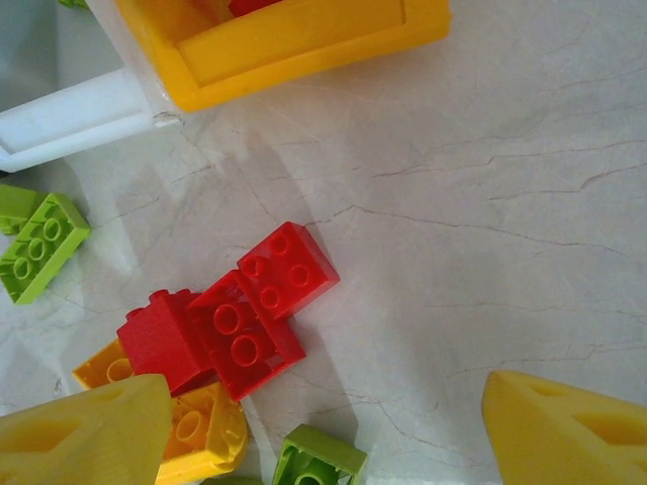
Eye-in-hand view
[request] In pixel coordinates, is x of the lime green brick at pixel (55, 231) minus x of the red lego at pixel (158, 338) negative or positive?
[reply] Negative.
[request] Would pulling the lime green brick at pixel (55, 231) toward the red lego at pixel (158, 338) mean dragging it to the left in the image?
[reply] No.
